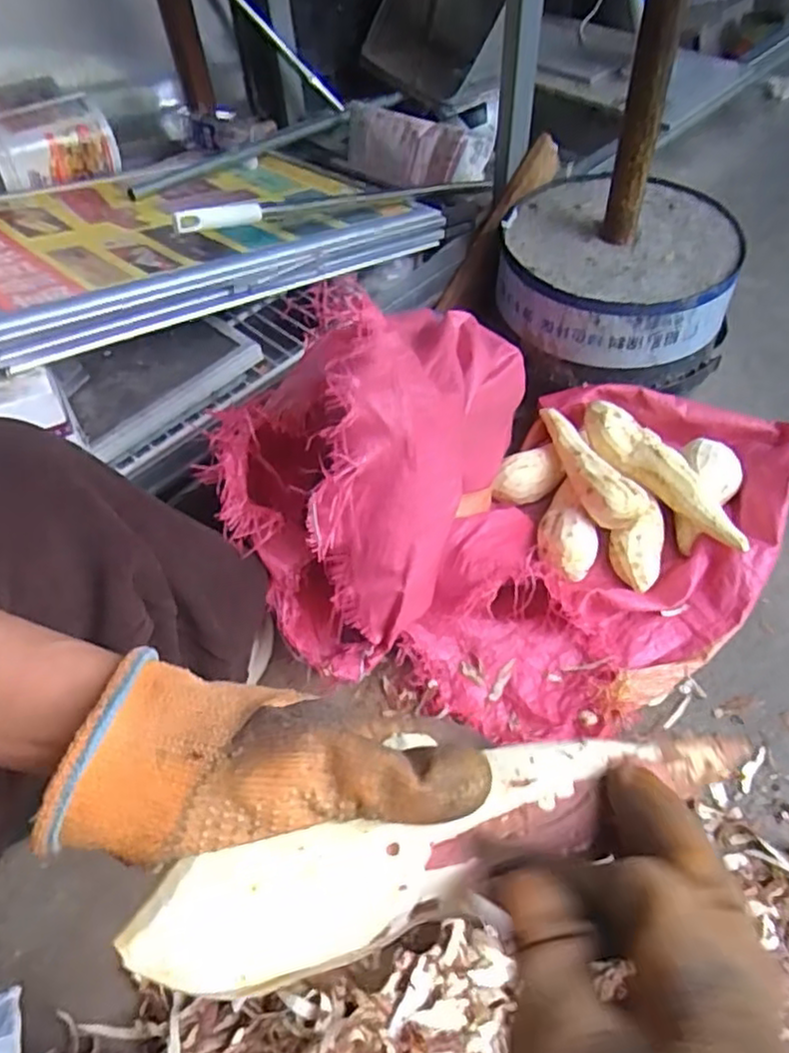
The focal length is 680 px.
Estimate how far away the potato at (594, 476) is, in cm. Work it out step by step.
Opposite edges: (539, 413), (646, 512)
Real span: about 19.0 cm
Apparent span = sqrt((646 - 539)^2 + (512 - 413)^2) = 146 px
Distance = focal length * real span / apparent span = 680 * 19.0 / 146 = 88.5 cm
